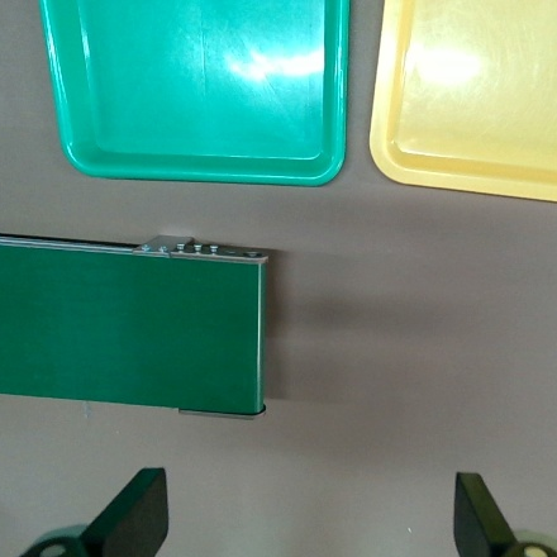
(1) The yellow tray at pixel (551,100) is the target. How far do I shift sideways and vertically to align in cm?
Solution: Right: 19.2cm, up: 20.8cm.
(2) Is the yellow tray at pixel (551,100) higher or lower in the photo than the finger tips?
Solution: Higher.
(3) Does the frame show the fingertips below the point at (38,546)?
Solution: No.
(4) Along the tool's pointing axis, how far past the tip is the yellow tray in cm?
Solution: About 28.7cm.
